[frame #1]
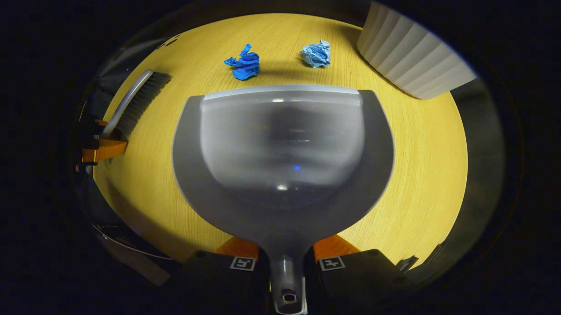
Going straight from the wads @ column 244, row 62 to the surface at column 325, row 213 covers 20.4 centimeters.
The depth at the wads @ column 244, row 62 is 13.3 centimeters.
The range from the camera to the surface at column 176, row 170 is 11.1 centimeters.
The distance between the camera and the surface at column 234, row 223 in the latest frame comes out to 10.8 centimeters.
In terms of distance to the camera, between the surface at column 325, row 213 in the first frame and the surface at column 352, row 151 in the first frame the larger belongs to the surface at column 352, row 151 in the first frame.
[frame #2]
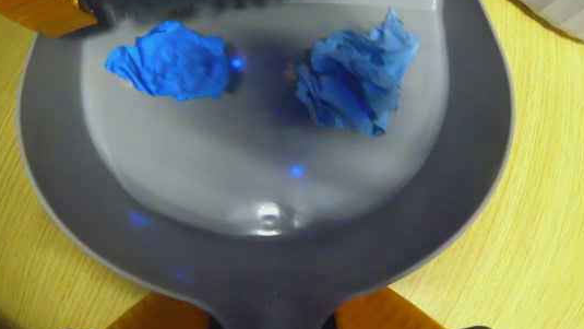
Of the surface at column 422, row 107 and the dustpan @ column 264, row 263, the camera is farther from the surface at column 422, row 107.
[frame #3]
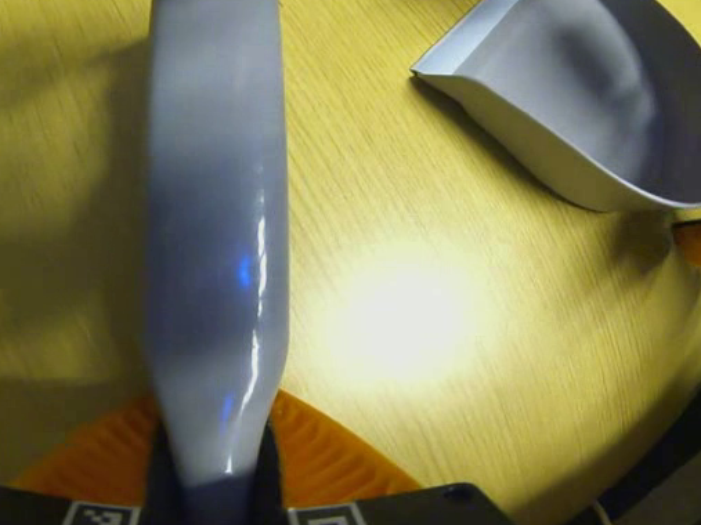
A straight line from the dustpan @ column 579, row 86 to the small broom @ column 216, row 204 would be 21.7 centimeters long.
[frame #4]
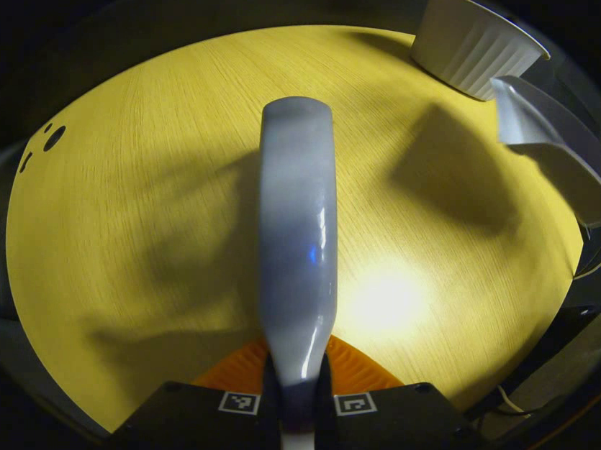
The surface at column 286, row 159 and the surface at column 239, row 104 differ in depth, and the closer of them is the surface at column 286, row 159.
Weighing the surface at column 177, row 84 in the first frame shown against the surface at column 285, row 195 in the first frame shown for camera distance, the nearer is the surface at column 285, row 195 in the first frame shown.
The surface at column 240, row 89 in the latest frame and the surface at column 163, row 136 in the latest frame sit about 8.3 centimeters from each other.
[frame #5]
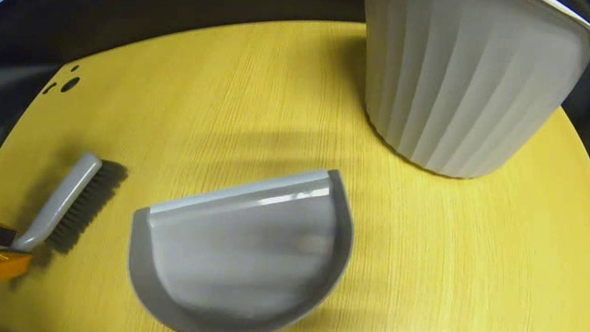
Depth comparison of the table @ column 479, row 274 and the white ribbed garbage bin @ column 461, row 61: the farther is the table.
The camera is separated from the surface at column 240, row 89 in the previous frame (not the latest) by 16.8 centimeters.
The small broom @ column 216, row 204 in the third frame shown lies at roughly 8.8 centimeters from the camera.
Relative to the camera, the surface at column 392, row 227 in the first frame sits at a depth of 12.3 centimeters.
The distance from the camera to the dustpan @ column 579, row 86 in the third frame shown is 20.4 centimeters.
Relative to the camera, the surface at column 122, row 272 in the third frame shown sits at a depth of 11.9 centimeters.
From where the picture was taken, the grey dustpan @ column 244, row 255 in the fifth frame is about 25.1 centimeters away.
